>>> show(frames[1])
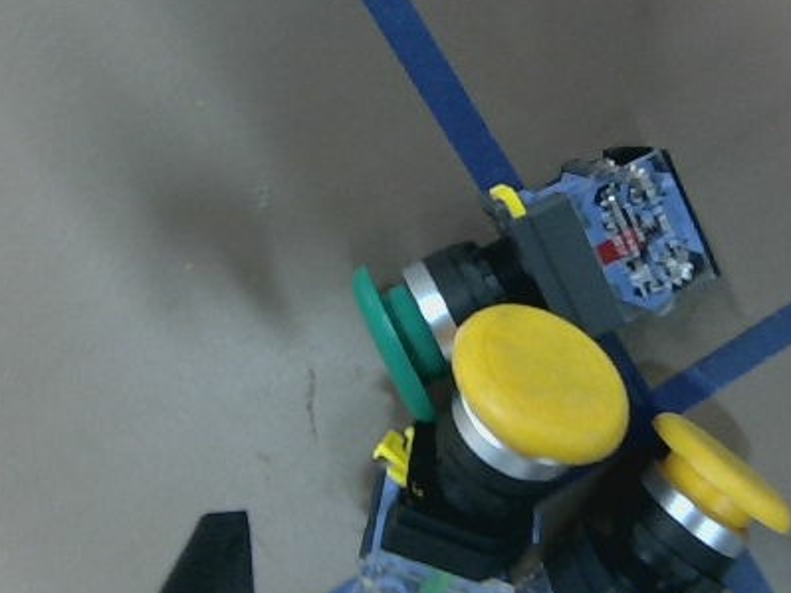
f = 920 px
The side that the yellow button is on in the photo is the right.
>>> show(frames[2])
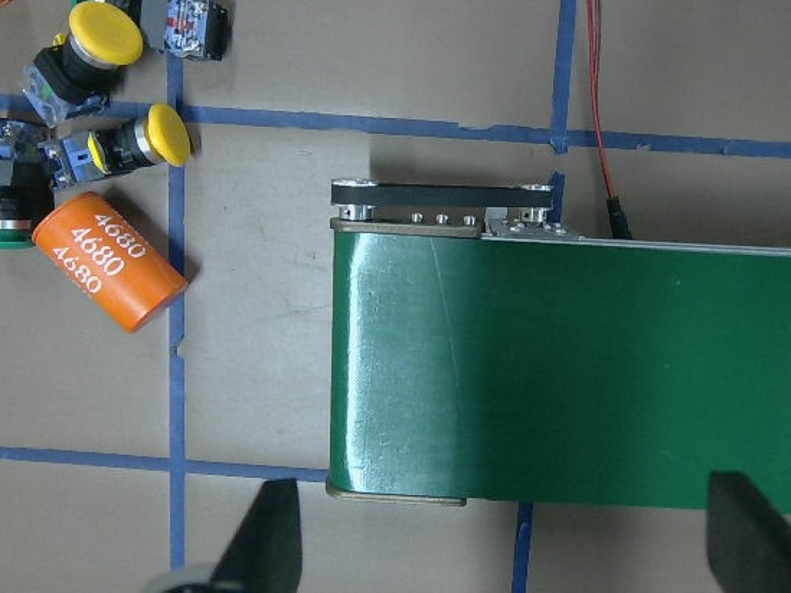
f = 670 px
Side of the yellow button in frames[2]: left.
